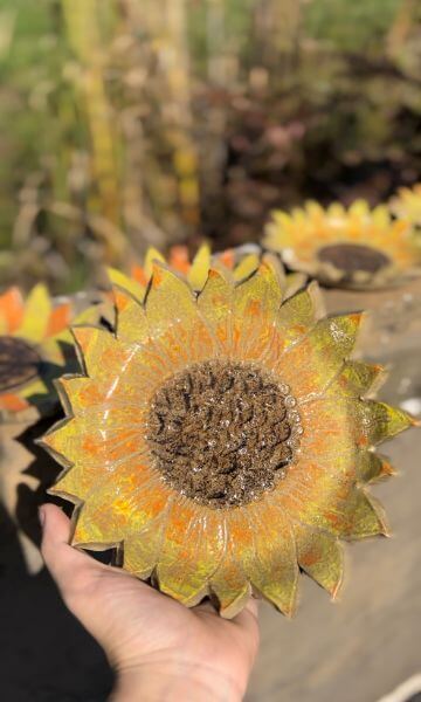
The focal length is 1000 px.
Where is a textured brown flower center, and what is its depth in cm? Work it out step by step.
Location: (222, 432)
Edges: (147, 433), (301, 432)
Apparent span = √((301 - 147)² + (433 - 432)²) = 154 px
Physical span ≈ 7.1 cm
Distance = focal length · physical span / apparent span = 1000 · 7.1 / 154 = 46.1 cm
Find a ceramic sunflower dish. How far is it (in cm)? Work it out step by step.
Location: (222, 440)
Edges: (75, 328), (342, 552)
Apparent span = √((342 - 75)² + (552 - 328)²) = 349 px
Physical span ≈ 16.1 cm
Distance = focal length · physical span / apparent span = 1000 · 16.1 / 349 = 46.1 cm
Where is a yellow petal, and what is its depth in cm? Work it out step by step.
Location: (271, 555)
Edges: (262, 500), (284, 613)
Apparent span = √((284 - 262)² + (613 - 500)²) = 115 px
Physical span ≈ 5.2 cm
Distance = focal length · physical span / apparent span = 1000 · 5.2 / 115 = 45.2 cm
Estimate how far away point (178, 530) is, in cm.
45.8
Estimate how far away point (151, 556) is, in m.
0.45
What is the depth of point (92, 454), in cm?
46.4
